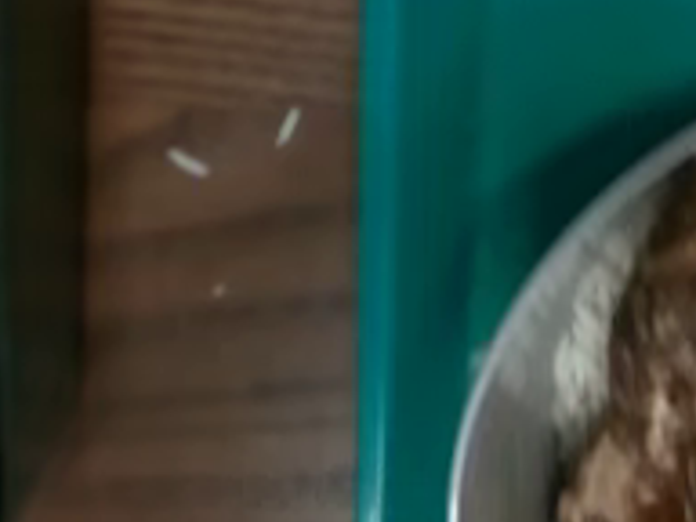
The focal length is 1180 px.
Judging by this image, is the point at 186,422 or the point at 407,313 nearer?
the point at 407,313

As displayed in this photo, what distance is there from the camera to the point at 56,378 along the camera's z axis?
182 mm

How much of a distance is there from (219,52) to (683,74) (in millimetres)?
69

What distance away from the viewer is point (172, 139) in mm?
186

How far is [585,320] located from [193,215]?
66 mm

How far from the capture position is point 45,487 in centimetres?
21.2

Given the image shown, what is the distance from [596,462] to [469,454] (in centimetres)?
2.5

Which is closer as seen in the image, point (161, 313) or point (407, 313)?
point (407, 313)

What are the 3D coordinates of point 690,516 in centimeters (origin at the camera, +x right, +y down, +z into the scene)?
(4.8, 3.6, 16.1)

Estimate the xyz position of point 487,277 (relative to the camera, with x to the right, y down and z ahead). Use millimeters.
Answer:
(22, 3, 181)

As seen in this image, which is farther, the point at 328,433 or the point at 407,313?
the point at 328,433

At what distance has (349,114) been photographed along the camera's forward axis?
18.0 cm

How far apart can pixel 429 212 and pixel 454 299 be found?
16 mm

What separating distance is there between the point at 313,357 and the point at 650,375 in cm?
6.2

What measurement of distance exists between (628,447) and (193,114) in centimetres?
8.2

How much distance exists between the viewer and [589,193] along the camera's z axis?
0.571ft

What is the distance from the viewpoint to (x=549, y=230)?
177 mm

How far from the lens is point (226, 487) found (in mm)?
205

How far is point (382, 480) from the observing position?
17.9 cm

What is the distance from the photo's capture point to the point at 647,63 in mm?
167

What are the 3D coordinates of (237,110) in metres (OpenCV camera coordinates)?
(-0.016, -0.023, 0.183)
